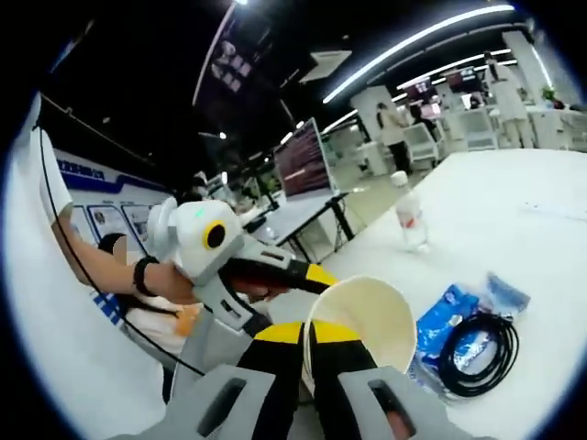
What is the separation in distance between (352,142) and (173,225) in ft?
16.31

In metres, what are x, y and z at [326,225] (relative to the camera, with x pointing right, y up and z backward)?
(0.257, 0.048, -1.959)

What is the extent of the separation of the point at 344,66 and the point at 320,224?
3491 millimetres

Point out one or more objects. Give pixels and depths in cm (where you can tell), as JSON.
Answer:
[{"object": "coiled cable", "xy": [477, 353]}, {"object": "blue packets", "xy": [449, 316], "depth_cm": 19.4}, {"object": "bottle", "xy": [410, 215], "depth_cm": 34.6}]

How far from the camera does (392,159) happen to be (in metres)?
3.19

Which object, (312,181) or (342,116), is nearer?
(312,181)

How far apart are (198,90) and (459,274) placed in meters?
1.06

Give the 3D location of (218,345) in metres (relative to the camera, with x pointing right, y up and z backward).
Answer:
(-0.145, -0.202, -0.274)

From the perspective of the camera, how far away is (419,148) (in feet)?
7.06

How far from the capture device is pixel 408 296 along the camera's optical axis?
0.970 feet

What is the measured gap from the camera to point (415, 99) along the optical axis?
7.851ft

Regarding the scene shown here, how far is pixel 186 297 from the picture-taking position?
203 mm

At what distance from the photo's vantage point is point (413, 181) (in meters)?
2.65

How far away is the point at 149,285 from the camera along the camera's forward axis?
19.6 centimetres

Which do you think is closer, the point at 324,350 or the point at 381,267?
the point at 324,350

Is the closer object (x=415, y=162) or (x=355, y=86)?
(x=415, y=162)

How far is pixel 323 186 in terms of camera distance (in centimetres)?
59.1

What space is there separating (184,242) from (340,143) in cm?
505.4
